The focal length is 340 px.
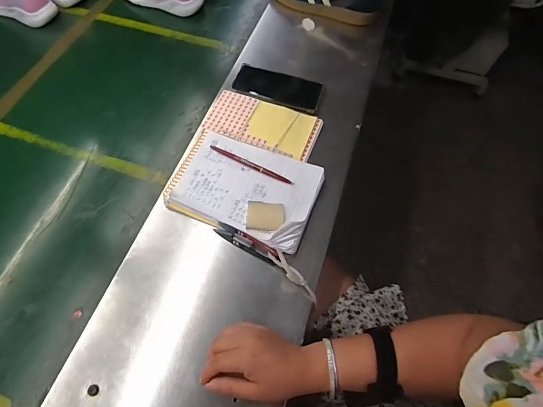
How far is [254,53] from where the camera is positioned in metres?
0.684

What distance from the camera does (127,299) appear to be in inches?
31.51

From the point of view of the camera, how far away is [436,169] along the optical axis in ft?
4.573

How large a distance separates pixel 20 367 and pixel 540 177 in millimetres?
1648

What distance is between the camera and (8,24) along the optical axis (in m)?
0.754

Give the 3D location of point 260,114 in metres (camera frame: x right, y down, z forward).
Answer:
(-0.020, -0.157, 0.594)

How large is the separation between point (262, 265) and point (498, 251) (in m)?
1.158

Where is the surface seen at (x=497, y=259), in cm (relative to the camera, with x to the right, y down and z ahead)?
(80.3, 20.1, 126.4)

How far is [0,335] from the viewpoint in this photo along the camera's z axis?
0.416 metres

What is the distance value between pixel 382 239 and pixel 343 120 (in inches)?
29.67

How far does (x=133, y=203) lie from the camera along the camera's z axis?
1.771 feet

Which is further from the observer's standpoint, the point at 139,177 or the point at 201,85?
the point at 201,85

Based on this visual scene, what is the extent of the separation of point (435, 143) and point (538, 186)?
0.382m

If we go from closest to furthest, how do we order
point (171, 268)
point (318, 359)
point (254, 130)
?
point (318, 359) → point (254, 130) → point (171, 268)

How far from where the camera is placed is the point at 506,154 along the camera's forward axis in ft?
4.628

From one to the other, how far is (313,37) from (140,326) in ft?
2.611

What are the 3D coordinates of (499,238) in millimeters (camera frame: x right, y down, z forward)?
(834, 127, 1302)

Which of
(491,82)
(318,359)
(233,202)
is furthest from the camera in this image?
(491,82)

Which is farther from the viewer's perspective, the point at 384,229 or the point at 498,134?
the point at 498,134

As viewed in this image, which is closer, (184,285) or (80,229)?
(80,229)

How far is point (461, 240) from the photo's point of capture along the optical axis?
4.370 ft

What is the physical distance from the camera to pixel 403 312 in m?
0.577

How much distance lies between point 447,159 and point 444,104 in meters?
0.282
